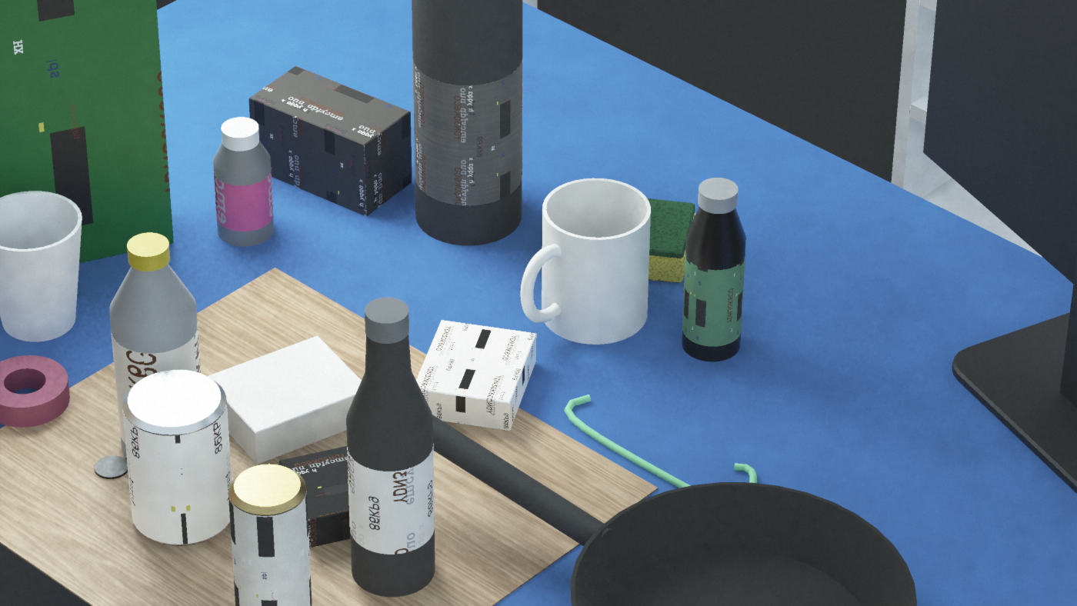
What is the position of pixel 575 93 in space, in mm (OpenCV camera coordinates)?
(33, -183, 2874)

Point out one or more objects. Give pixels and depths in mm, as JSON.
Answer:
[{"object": "can", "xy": [178, 457], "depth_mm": 2325}]

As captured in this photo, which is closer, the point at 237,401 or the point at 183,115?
the point at 237,401

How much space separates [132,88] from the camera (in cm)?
258.7

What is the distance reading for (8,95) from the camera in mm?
2549

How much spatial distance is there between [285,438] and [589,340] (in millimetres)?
270

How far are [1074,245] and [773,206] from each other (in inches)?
12.77

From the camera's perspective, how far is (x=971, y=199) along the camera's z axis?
3856mm

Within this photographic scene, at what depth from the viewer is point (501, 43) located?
8.476 feet

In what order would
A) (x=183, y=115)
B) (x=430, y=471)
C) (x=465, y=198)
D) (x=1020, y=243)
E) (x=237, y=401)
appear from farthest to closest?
(x=1020, y=243), (x=183, y=115), (x=465, y=198), (x=237, y=401), (x=430, y=471)

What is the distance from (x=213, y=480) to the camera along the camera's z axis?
2353 millimetres

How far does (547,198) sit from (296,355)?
0.765 ft

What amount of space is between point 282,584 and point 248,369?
0.294 meters

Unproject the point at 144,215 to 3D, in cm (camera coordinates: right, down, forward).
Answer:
(-31.9, -7.1, 266.0)

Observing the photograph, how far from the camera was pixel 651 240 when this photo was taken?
264.1 cm

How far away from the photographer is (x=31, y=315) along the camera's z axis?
255.8cm

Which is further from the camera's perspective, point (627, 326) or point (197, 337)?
point (627, 326)

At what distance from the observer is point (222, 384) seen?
248.2cm
